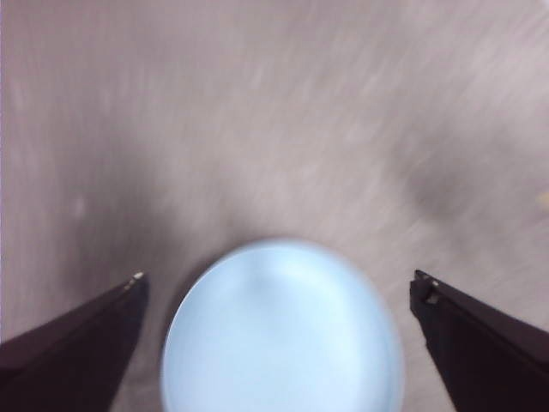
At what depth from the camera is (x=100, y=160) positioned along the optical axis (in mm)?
389

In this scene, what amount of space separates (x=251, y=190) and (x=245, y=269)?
3.64 inches

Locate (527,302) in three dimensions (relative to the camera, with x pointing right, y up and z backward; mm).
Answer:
(274, -107, -435)

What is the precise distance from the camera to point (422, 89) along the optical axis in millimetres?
558

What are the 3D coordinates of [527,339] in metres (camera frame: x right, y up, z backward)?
(0.045, -0.024, -0.071)

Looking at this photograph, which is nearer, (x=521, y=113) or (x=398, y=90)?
(x=398, y=90)

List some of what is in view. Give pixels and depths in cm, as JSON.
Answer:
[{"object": "table", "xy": [274, 112], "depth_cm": 47.4}, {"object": "plate", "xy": [283, 330], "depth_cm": 35.0}]

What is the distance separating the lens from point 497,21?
2.265 ft

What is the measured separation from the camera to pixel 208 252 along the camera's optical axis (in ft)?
1.219

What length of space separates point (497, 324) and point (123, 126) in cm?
41.0

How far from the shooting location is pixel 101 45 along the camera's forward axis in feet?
1.491

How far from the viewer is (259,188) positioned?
1.376 feet

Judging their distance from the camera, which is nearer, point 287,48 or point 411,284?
point 411,284

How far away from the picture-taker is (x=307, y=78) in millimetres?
513

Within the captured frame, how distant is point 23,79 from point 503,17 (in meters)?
0.758

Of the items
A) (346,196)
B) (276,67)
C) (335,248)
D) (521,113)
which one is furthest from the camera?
(521,113)

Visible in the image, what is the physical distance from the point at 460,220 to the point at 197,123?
0.326 meters

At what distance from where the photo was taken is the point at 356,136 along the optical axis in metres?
0.488
